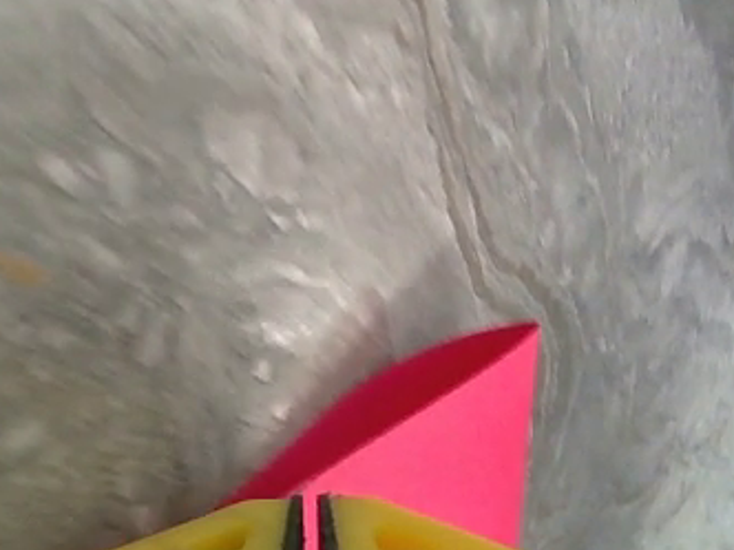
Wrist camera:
### Tell me how far into the scene the paper located at x=445, y=436 sits, measured from the camera.
11.9 cm

### Is pixel x=12, y=87 or is pixel x=666, y=281 the farther one from the camera?
pixel x=666, y=281

### Need depth of pixel x=169, y=447 from the camera.
8.8 cm

### Quick sanity check: pixel x=233, y=352 more than 20 cm out from the camera? True or false?
false

### Determine whether pixel x=416, y=204 is located at a distance greater than 6 cm from the camera. True or false?
true

### I'm trying to tell which is farther from the camera, pixel x=261, y=440 or pixel x=657, y=146.
pixel x=657, y=146

### Find the real distance, not the image one, between the paper located at x=445, y=436 and pixel x=233, y=352.
3.7 cm

